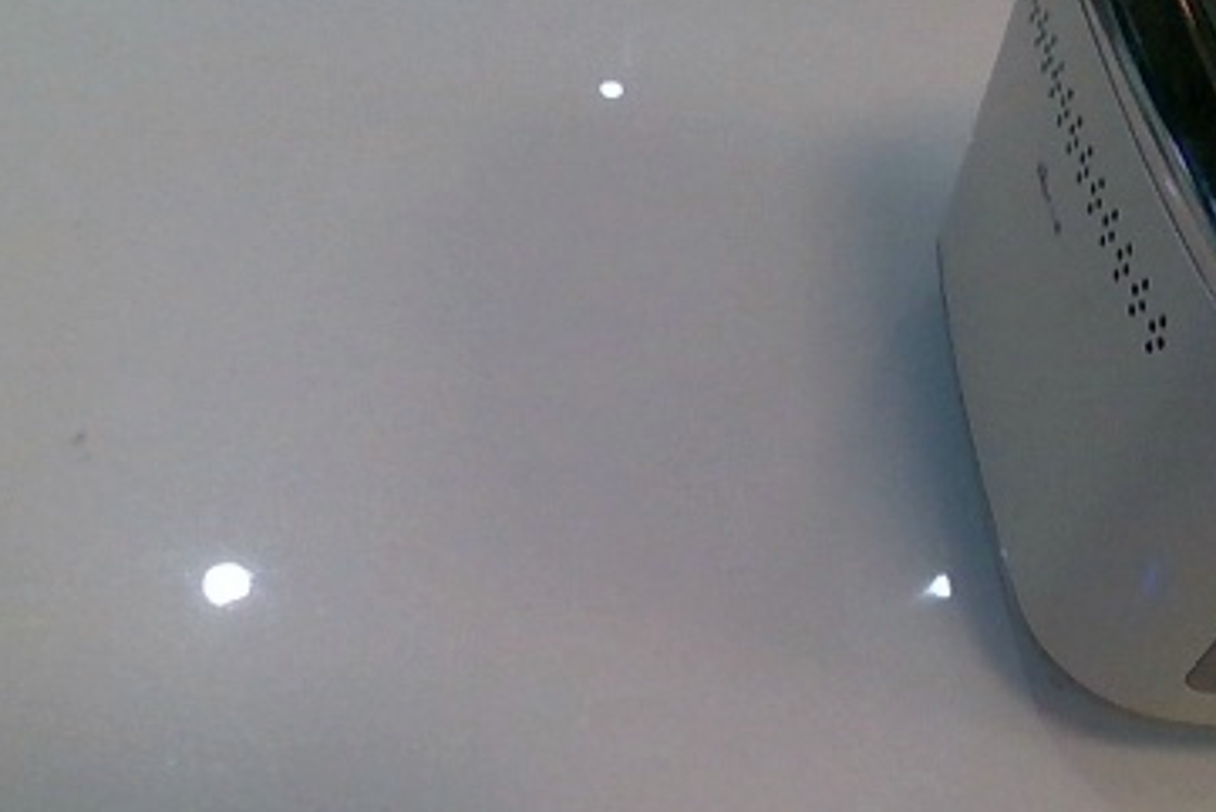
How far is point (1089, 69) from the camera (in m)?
0.385
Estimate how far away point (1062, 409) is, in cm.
40.9
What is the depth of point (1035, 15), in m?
0.429
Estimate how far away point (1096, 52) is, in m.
0.383
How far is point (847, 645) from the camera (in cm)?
60.9
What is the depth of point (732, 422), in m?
0.552
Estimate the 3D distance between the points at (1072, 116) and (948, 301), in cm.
13.9
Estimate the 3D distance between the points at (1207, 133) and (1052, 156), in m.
0.068
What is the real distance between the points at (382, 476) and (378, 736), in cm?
12.2
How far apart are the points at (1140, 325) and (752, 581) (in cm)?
20.6
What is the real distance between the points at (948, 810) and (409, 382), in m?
0.272
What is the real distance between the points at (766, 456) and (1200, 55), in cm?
24.3
